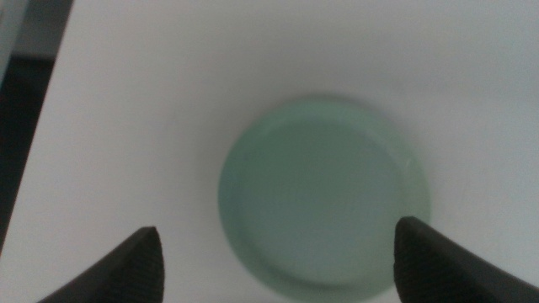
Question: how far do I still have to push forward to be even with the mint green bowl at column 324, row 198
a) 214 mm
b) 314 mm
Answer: a

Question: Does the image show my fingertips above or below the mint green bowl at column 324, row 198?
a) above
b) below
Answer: b

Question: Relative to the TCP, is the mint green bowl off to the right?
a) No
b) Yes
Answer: b

